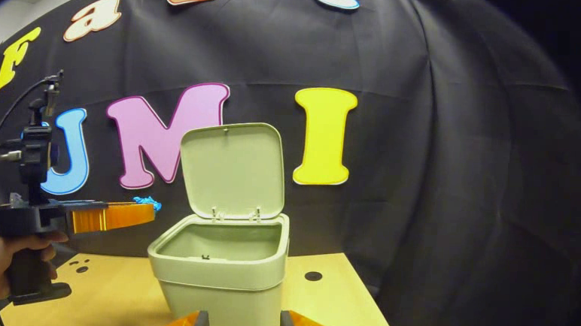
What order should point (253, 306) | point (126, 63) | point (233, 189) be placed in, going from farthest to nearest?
point (126, 63) > point (233, 189) > point (253, 306)

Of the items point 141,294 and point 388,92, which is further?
point 388,92

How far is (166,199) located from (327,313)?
1.856 feet

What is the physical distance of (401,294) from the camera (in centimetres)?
67.3

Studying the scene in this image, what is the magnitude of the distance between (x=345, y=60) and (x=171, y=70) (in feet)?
1.540

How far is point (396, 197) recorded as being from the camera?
726mm

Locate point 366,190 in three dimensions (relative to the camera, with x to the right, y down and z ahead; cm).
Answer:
(23.5, 8.5, 71.1)

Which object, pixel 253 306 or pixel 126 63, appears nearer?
pixel 253 306

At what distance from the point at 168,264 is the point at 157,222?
1.539ft

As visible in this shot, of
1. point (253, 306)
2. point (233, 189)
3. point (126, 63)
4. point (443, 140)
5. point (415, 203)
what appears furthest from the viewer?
point (415, 203)

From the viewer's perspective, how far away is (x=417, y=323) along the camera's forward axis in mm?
553

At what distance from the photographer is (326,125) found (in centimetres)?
63.6

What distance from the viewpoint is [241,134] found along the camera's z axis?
0.426 metres

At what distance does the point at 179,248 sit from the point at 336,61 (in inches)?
25.43

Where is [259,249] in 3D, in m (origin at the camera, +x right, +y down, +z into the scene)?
(-0.062, 0.203, 0.472)

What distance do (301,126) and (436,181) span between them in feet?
1.466

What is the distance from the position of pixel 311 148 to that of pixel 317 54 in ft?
0.991

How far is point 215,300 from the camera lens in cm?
25.7

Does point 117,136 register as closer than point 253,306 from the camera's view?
No

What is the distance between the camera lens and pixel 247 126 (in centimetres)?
42.2

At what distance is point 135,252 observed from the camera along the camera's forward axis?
66.3cm

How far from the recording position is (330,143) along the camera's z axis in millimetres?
651

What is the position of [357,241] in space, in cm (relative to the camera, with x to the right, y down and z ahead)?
(23.3, 28.4, 75.1)
